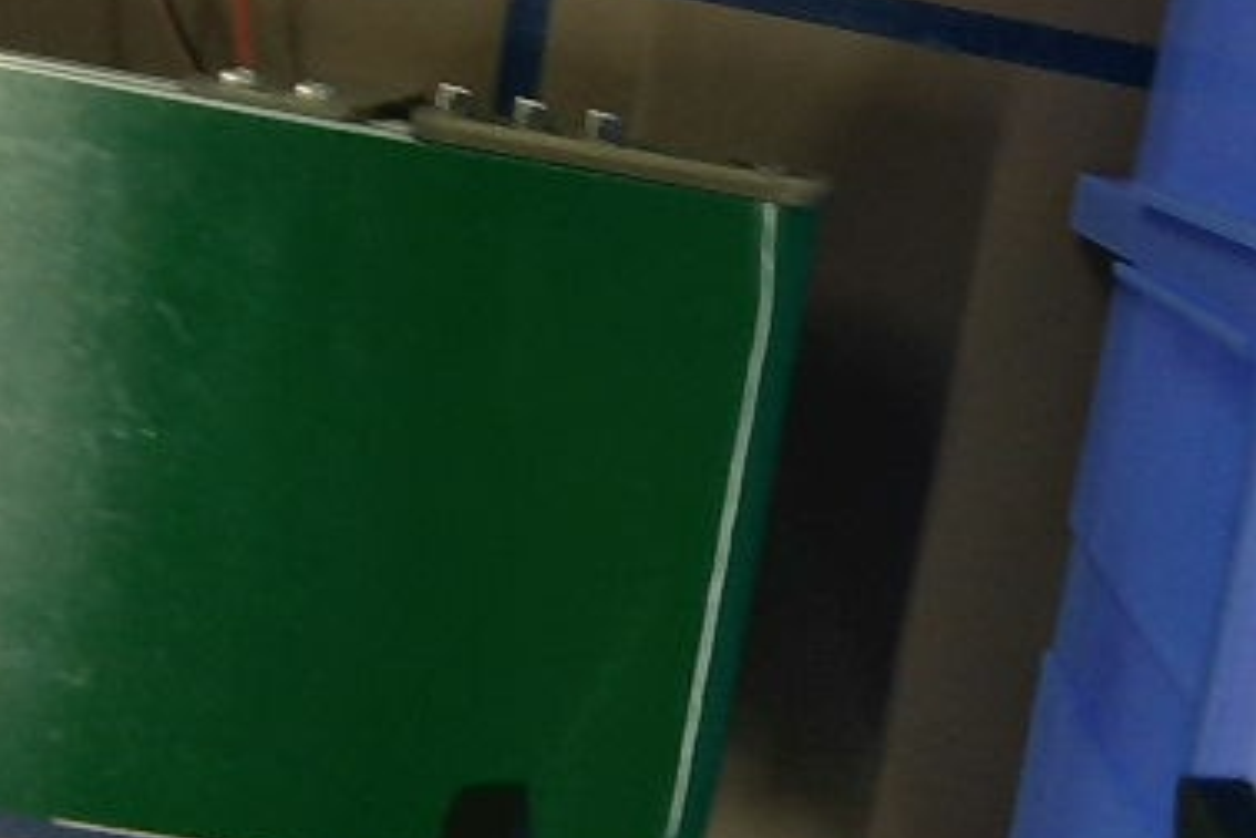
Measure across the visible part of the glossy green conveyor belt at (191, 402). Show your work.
True size ≈ 14.5 cm
Endpoints: (118, 826), (242, 109)
Apparent size = √((242 - 118)² + (826 - 109)²) = 728 px
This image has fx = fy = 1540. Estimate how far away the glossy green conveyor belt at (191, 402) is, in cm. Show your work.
Distance = focal length · true size / apparent size = 1540 · 14.5 / 728 = 30.7 cm
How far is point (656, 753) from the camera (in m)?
0.307
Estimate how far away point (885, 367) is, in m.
0.364
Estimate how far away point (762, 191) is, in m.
0.289
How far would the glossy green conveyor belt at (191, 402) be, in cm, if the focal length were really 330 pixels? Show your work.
Distance = focal length · true size / apparent size = 330 · 14.5 / 728 = 6.6 cm
